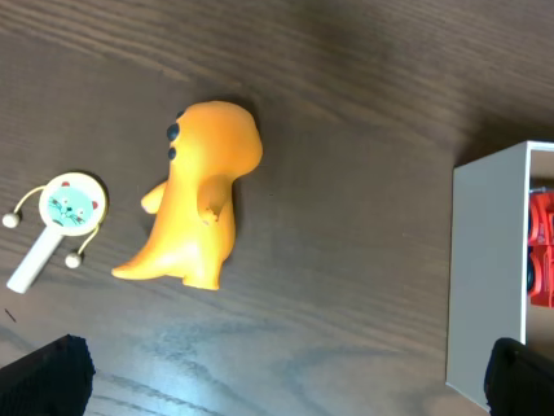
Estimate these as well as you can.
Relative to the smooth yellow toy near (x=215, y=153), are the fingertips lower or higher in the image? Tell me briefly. The fingertips are lower in the image.
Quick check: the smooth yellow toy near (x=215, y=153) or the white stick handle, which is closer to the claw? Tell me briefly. The closer one is the smooth yellow toy.
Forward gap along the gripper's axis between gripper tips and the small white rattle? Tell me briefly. Approx. 23.4 centimetres.
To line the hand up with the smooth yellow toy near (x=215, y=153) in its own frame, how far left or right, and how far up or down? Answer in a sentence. It's 4.7 centimetres to the left and 2.1 centimetres down in the gripper's frame.
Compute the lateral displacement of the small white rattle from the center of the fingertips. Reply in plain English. Roughly 16.6 centimetres to the left for the small white rattle.
